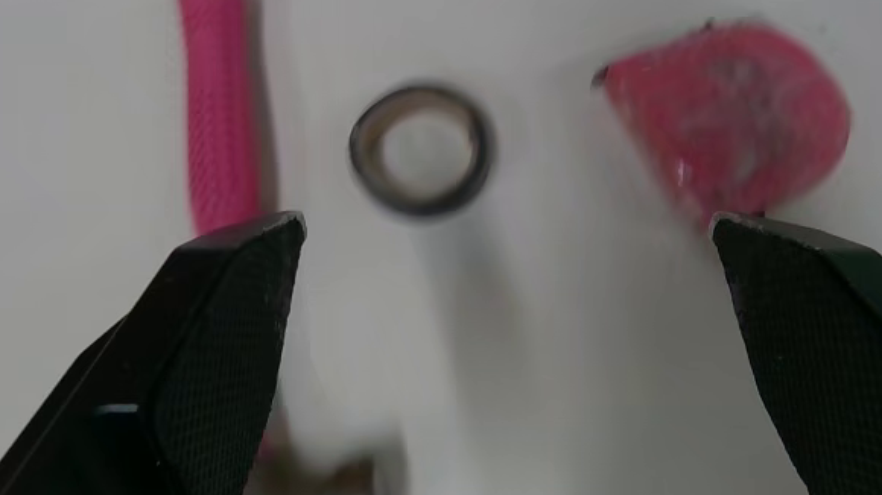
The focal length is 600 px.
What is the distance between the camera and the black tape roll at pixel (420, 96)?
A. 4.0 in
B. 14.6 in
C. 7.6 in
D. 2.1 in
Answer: C.
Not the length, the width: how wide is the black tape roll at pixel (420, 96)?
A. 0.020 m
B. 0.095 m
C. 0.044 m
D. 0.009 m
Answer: C.
